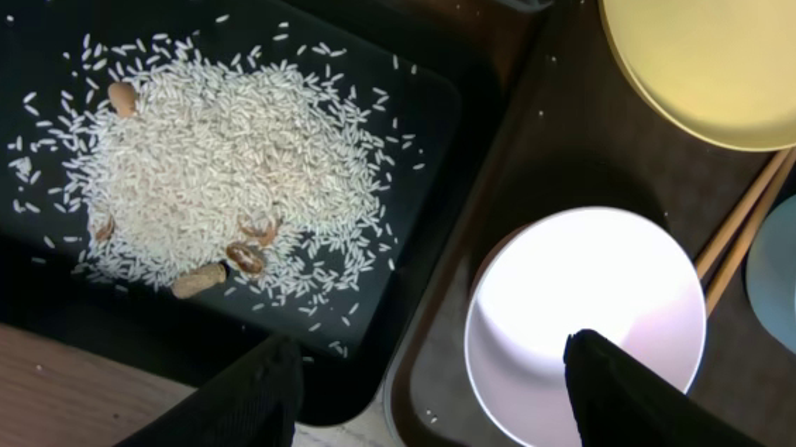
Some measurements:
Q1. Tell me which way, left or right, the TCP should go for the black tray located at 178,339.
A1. Left.

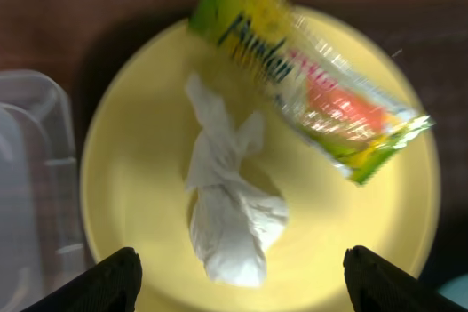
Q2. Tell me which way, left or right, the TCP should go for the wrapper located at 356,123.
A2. Right.

